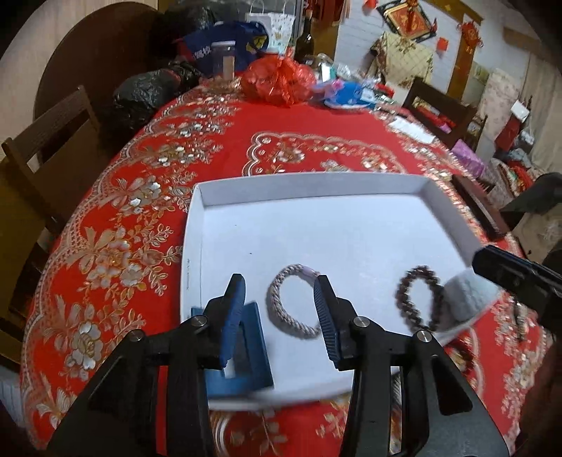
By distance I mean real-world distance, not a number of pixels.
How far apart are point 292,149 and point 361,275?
0.236 metres

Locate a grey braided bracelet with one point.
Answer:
(277, 309)

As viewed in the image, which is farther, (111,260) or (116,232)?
(116,232)

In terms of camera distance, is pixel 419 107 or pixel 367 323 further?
pixel 419 107

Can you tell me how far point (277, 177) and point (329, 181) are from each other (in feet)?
0.214

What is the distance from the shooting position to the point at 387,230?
238mm

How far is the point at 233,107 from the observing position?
478 mm

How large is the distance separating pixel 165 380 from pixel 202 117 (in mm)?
496

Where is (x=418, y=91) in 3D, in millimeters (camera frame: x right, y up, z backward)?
(620, 611, -656)

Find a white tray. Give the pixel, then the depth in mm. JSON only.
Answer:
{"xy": [446, 210], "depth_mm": 249}

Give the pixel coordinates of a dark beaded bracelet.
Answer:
[403, 299]

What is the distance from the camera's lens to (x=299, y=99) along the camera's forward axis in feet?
1.691

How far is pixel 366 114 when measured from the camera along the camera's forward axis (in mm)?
527

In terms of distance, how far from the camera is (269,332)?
158 millimetres

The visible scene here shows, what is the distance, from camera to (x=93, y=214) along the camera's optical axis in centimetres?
22.7

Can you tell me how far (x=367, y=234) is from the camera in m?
0.231

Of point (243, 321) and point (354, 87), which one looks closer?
point (243, 321)

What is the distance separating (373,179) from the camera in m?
0.262

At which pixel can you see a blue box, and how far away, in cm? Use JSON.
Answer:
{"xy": [256, 347], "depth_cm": 12.7}

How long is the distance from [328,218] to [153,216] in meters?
0.208

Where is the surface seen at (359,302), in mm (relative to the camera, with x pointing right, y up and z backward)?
(74, -65, -178)
